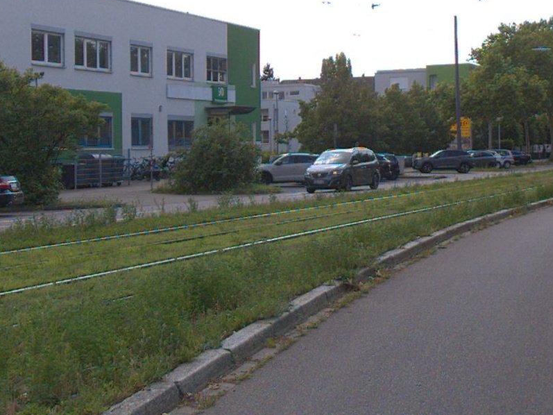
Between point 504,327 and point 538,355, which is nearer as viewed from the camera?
point 538,355

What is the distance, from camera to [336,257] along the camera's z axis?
42.0 feet

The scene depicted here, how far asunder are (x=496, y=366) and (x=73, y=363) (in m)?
3.03

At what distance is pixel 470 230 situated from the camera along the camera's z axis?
63.9ft

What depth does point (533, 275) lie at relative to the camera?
13247 millimetres

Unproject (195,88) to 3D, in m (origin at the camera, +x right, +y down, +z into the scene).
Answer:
(-4.86, -6.82, 66.85)

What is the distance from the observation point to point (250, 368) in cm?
762

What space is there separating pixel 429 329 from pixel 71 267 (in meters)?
6.62

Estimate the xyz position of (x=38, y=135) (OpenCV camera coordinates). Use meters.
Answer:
(-7.54, -2.17, 35.23)

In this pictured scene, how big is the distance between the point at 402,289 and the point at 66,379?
5.74 m

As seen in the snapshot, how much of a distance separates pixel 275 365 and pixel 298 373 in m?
0.21

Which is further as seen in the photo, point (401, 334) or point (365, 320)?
point (365, 320)

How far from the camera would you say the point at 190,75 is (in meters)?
66.9

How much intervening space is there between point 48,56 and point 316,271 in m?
44.0

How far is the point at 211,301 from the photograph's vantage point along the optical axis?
9.88 metres

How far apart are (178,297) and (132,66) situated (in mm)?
55516

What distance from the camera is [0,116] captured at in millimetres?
34984

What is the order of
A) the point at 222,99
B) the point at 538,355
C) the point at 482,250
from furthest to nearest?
the point at 222,99
the point at 482,250
the point at 538,355

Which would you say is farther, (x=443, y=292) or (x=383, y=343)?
(x=443, y=292)

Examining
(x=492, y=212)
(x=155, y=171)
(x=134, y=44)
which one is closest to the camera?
(x=492, y=212)

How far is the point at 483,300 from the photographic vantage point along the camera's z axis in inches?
436

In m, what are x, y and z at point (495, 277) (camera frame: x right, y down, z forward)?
(2.49, 0.75, 12.90)

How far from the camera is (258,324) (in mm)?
8774
